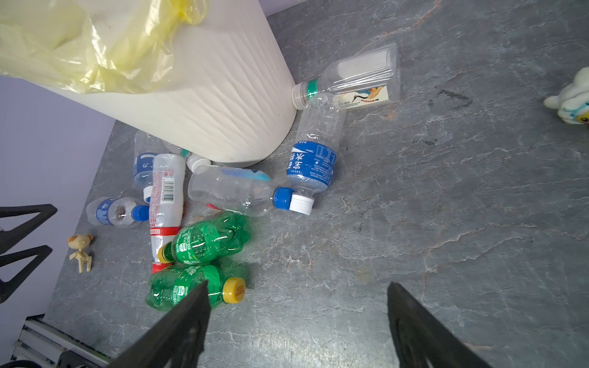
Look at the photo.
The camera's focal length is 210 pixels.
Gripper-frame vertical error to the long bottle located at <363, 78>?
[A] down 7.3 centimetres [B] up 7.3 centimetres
B
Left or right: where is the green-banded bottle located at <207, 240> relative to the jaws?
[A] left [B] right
A
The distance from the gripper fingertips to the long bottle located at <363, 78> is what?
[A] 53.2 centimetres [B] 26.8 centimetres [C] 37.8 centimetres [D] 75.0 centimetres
B
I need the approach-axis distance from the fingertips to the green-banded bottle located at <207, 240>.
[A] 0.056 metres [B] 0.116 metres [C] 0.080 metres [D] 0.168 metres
D
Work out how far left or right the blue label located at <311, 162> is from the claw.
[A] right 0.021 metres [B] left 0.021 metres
A
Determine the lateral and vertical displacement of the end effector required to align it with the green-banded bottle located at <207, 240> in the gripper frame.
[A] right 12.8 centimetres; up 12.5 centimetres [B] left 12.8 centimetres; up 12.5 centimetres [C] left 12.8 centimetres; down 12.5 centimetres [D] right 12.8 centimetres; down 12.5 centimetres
C
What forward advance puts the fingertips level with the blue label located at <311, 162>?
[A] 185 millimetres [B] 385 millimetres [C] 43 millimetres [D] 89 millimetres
A
